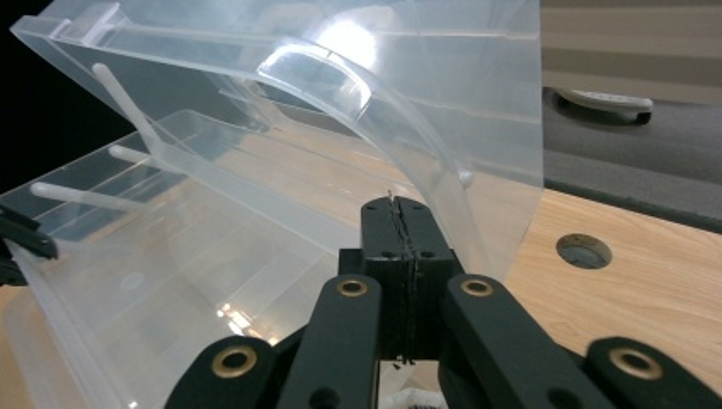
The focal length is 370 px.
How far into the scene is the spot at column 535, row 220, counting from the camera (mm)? Depth: 410 mm.
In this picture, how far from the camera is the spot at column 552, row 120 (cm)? Roughly 172 cm from the viewpoint.
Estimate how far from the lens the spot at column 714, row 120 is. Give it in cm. It's about 152 cm away.
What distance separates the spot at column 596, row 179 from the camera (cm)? 135 cm.
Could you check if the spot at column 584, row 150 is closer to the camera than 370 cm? Yes
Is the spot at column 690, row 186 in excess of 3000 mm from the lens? No
